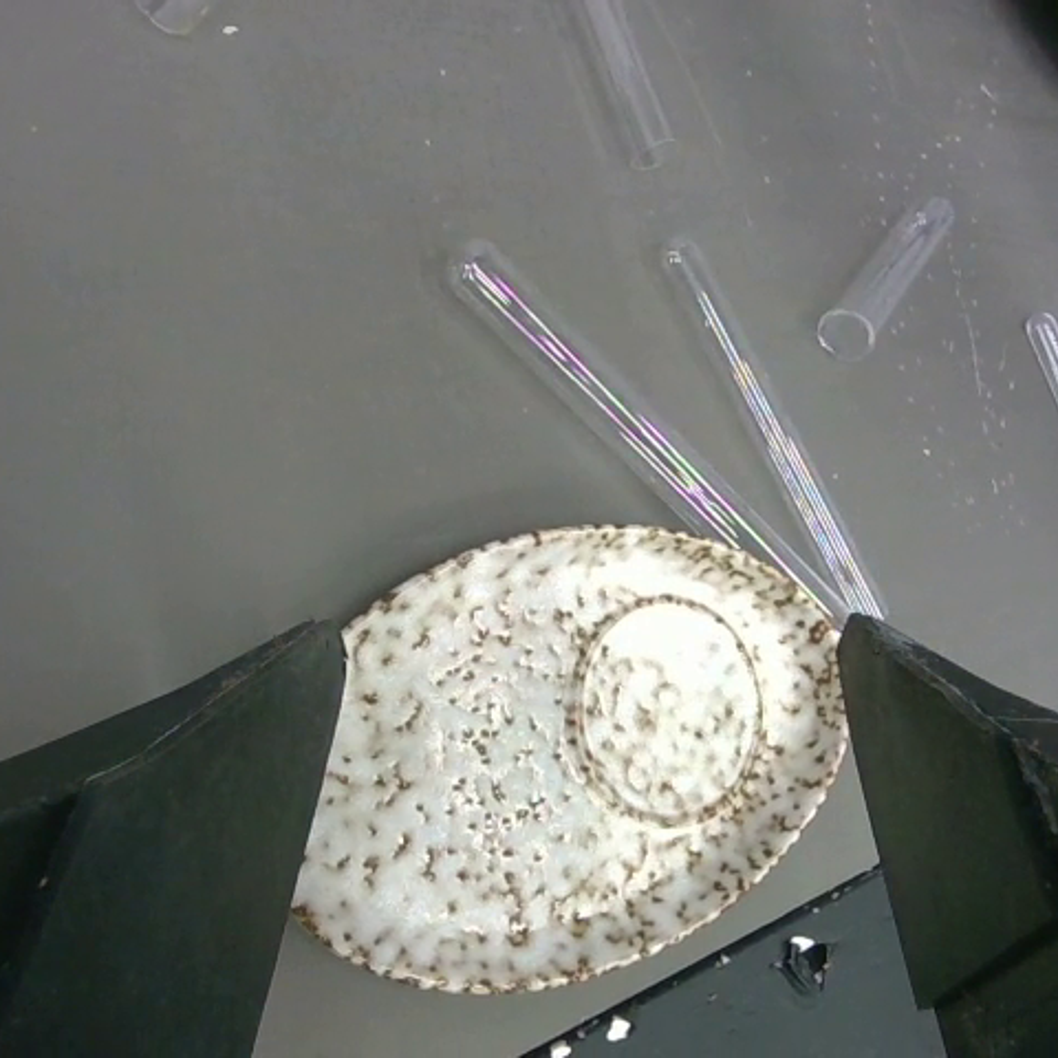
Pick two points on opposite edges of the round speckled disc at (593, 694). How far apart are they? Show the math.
Real size ≈ 12.0 cm
Edge pixels: (537, 987), (625, 529)
Size in pixels = √((625 - 537)² + (987 - 529)²) = 466 px
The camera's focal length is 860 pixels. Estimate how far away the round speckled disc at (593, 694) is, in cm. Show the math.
Depth = focal length × real size / size in pixels = 860 × 12.0 / 466 = 22.1 cm
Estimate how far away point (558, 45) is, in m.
0.297
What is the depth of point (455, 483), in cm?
24.0
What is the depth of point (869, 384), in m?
0.337
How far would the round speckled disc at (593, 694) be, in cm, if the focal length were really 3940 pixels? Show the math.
Depth = focal length × real size / size in pixels = 3940 × 12.0 / 466 = 101.5 cm
